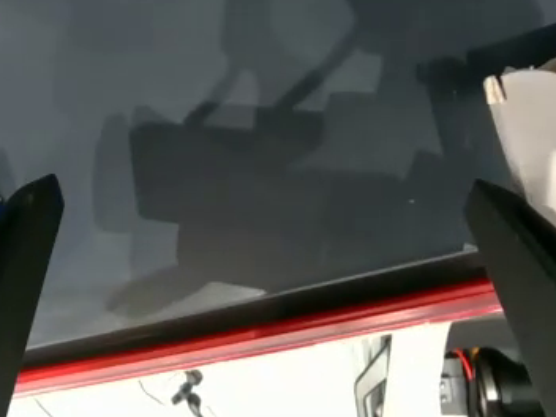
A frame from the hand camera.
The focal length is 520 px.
### The surface at (199, 332) is further than the surface at (553, 165) by how much (cm)? A rough figure will do. Leave out the unit.
6

### Checking: how far is the surface at (307, 326) from my camera right now (cm)? A rough figure will do. Leave out the unit.
17

### please estimate depth for the surface at (117, 38)
In cm, please. A rough figure will do. Leave out the unit.
17

### How much distance separates the camera from the surface at (403, 371) (cm)? A rough figure will do. Leave out the unit.
86

### I want to know how far the surface at (10, 297) is from the camera. In cm, please. A rough figure will do. Leave out the unit.
10

### How far is the surface at (161, 33) from where the picture was taken (cm)? A rough figure will do. Leave out the unit.
17

